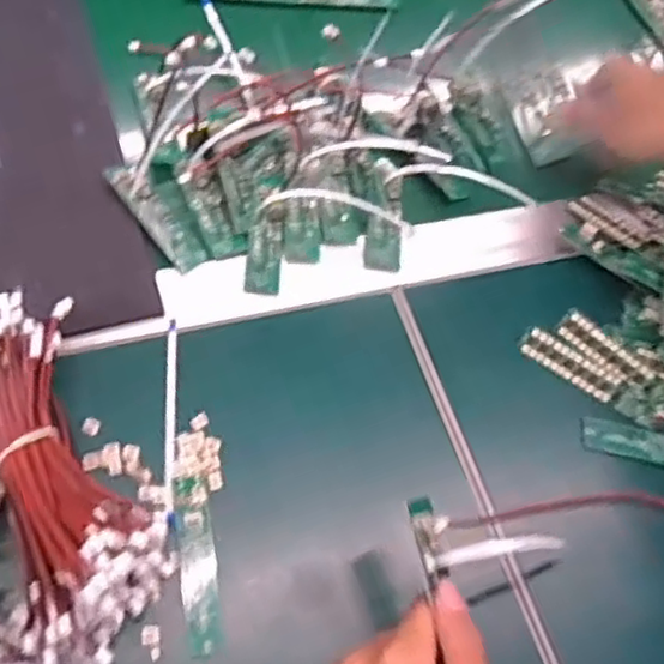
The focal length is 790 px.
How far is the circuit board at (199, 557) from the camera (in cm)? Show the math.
Edges: (191, 480), (205, 656)
Physical size ≈ 8.8 cm
Size in the image = √((205 − 191)² + (656 − 480)²) = 177 px
Depth = focal length × physical size / size in the image = 790 × 8.8 / 177 = 39.3 cm
